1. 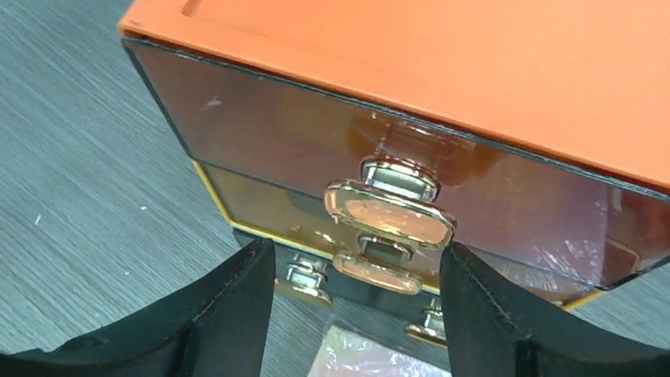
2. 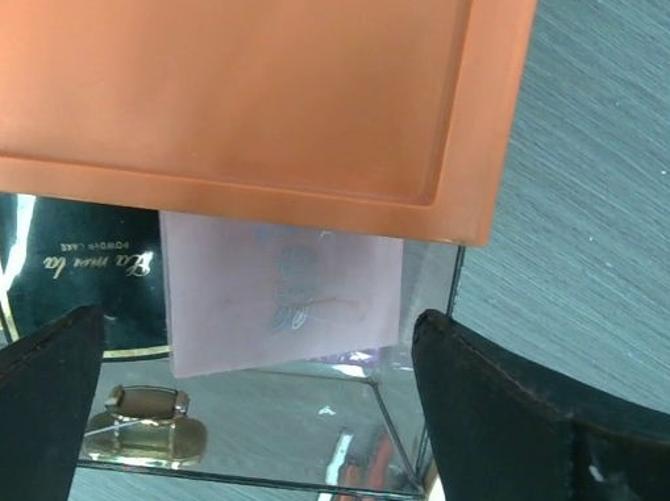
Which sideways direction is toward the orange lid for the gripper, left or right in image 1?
right
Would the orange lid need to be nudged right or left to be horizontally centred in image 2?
right
